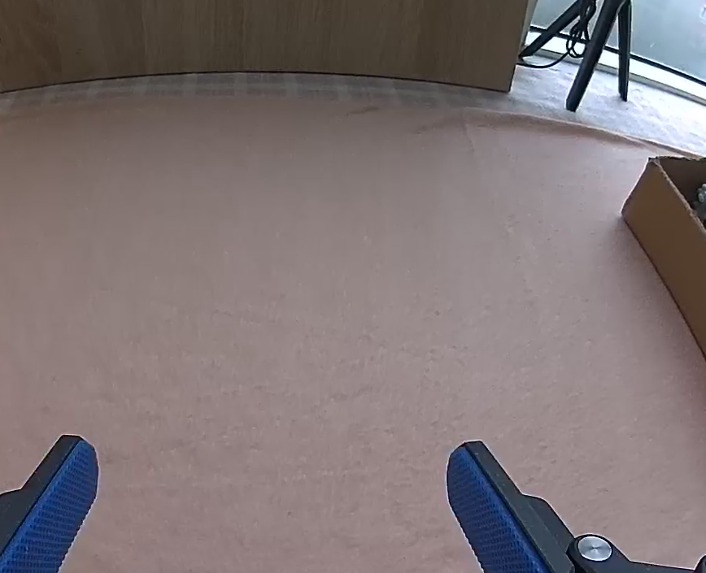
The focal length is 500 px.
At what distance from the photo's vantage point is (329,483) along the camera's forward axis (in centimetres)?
22.7

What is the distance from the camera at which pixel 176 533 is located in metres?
0.198

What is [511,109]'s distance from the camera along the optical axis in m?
0.477

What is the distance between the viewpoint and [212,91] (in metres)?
0.420

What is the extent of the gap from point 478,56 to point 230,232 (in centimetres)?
33.2

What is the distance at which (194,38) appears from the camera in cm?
41.6

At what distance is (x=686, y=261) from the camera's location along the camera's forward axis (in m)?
0.324

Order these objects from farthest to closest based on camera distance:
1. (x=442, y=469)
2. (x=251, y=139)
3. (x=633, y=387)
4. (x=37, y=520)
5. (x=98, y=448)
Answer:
1. (x=251, y=139)
2. (x=633, y=387)
3. (x=442, y=469)
4. (x=98, y=448)
5. (x=37, y=520)

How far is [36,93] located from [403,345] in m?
0.429

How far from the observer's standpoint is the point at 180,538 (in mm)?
197

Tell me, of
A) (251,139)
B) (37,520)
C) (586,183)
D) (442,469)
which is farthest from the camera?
(586,183)

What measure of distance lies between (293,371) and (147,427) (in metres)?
0.082

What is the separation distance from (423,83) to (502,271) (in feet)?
0.824

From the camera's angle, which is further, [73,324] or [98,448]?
[73,324]

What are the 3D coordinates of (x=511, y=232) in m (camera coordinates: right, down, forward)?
(0.118, -0.040, 0.355)

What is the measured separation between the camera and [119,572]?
181 mm

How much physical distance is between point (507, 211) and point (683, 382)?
18.6 cm

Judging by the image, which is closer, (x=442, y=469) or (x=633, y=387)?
(x=442, y=469)

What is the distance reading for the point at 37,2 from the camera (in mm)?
349

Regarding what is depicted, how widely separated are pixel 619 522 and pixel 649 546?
0.093 feet

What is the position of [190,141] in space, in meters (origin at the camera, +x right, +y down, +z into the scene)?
(-0.126, -0.116, 0.369)

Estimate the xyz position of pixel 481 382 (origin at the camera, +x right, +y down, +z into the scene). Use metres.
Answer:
(0.074, 0.054, 0.275)
